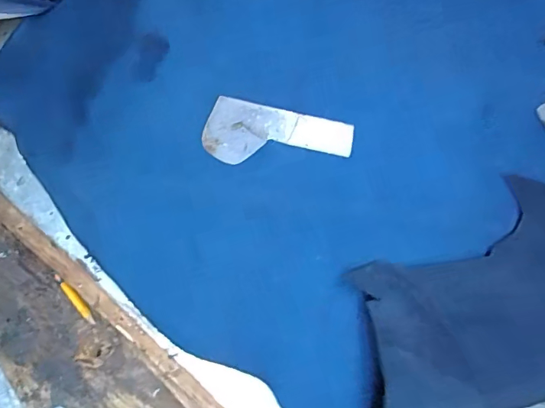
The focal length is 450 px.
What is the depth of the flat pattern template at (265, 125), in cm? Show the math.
Opposite edges: (205, 124), (350, 156)
Actual span parallel to the image plane: about 14.4 cm
Span in the image = sqrt((350 - 205)^2 + (156 - 124)^2) = 148 px
Distance from the camera = focal length * actual span / span in the image = 450 * 14.4 / 148 = 43.8 cm
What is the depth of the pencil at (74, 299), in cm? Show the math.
Opposite edges: (59, 279), (93, 323)
Actual span parallel to the image plane: about 5.0 cm
Span in the image = sqrt((93 - 59)^2 + (323 - 279)^2) = 56 px
Distance from the camera = focal length * actual span / span in the image = 450 * 5.0 / 56 = 40.2 cm
